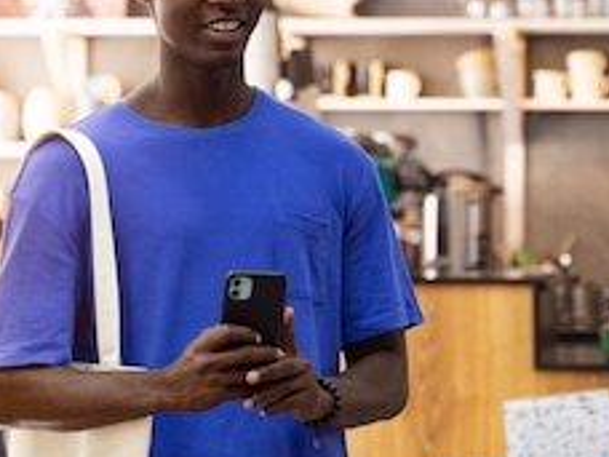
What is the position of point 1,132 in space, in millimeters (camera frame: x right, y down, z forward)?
(-1054, -334, 8630)

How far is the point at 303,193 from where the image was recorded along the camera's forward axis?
2854mm

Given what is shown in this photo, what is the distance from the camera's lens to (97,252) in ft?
9.07

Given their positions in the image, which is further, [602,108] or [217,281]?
[602,108]

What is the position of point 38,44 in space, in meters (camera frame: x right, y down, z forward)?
(-0.95, -0.66, 8.88)

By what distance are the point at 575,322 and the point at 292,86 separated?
1213 millimetres

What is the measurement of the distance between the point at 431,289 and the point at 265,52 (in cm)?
131

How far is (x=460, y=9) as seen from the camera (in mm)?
8445

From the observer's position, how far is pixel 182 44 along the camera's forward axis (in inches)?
111

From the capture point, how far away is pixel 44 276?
9.05 feet

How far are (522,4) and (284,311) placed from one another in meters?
5.58

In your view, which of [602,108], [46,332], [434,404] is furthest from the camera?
[602,108]

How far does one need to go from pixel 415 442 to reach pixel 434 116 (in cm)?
227

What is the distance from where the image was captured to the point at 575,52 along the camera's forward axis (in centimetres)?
822

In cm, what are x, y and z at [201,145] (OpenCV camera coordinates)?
(-12, -9, 282)

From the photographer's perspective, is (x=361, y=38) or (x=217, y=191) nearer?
(x=217, y=191)

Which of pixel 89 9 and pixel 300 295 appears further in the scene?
pixel 89 9

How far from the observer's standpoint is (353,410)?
9.35ft

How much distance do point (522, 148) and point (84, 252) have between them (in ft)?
18.5

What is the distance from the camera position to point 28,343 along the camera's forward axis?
2.74 m

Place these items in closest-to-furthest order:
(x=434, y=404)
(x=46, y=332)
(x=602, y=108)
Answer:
(x=46, y=332), (x=434, y=404), (x=602, y=108)

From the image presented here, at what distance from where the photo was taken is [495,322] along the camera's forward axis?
6.37 meters

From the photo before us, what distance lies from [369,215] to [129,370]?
1.33 feet
